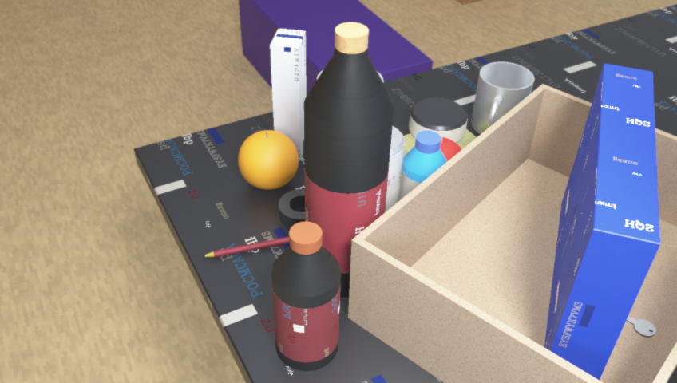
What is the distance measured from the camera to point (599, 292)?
0.614 m

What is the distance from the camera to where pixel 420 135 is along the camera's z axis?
32.73 inches

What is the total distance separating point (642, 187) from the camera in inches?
24.27

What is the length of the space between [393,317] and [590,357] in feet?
0.634

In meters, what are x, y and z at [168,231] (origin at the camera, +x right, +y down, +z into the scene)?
(-0.495, 0.117, 2.017)

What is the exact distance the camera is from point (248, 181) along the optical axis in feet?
2.988

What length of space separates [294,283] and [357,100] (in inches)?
7.02

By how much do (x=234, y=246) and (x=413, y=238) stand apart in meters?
0.221

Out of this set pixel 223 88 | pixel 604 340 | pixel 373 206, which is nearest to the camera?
pixel 604 340

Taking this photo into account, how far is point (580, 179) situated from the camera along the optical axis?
761 mm

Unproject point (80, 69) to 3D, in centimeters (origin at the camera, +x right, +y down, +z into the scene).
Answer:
(-100.4, -47.7, 270.2)

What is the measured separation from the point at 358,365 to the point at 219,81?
81.77 inches

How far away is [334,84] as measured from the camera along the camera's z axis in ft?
2.089

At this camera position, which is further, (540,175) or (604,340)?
(540,175)

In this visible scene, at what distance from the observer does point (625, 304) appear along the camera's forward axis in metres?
0.613

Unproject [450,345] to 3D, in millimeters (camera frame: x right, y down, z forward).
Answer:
(108, 149, 670)

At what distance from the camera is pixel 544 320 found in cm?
76.9

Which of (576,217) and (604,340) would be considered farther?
(576,217)

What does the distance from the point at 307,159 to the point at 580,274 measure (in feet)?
0.916

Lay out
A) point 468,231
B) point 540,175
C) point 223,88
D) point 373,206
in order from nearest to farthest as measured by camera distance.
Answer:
point 373,206, point 468,231, point 540,175, point 223,88

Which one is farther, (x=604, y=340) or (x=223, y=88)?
(x=223, y=88)

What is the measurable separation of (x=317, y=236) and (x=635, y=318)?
1.285ft

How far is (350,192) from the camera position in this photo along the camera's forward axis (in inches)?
27.22
